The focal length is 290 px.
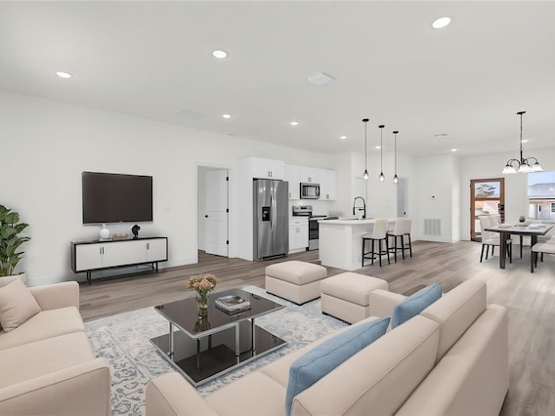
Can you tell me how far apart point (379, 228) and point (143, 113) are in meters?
4.76

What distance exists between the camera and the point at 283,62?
10.7 feet

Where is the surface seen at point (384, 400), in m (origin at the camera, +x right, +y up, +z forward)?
(0.33, -0.59, 0.88)

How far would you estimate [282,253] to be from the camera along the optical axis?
7028 mm

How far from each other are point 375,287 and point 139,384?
222cm

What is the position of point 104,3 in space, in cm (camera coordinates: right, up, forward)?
(-136, 161, 237)

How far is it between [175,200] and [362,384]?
5.58 m

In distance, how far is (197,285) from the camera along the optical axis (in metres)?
2.45

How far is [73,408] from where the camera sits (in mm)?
1251

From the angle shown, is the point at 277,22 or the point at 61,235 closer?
the point at 277,22

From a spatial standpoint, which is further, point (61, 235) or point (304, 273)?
point (61, 235)

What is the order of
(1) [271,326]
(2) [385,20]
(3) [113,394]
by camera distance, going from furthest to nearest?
(1) [271,326] → (2) [385,20] → (3) [113,394]

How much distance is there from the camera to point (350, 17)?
2434 millimetres

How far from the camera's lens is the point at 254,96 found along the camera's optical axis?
168 inches

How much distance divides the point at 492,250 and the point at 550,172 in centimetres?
343

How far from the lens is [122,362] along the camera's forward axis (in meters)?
2.42

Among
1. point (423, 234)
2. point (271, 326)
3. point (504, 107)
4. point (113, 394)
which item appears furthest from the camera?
point (423, 234)

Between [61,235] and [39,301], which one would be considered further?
[61,235]

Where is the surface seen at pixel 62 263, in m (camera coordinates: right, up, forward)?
(-3.35, -0.86, 4.72)

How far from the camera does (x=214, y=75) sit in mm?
3618

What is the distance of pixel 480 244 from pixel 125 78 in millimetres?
9758

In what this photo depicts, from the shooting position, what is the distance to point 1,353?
70.7 inches

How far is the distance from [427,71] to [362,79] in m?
0.74
